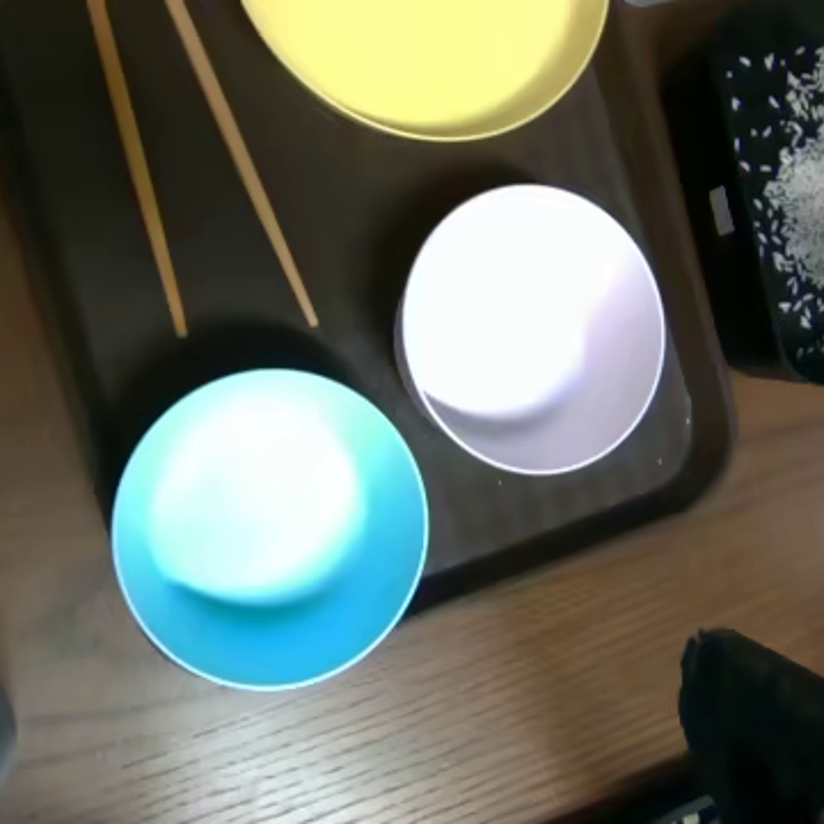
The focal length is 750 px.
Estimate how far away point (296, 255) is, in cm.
33.1
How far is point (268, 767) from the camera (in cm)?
32.5
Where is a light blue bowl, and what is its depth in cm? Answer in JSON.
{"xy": [271, 525], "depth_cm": 32.3}
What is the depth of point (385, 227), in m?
0.341
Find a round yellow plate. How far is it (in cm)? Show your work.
Position in the image: (442, 69)
Endpoints: (291, 70), (582, 70)
Apparent size = 582 − 291 = 291 px
True size ≈ 13.9 cm
Depth = focal length × true size / apparent size = 750 × 13.9 / 291 = 35.8 cm
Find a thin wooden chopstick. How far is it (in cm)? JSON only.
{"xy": [193, 46], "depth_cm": 32.3}
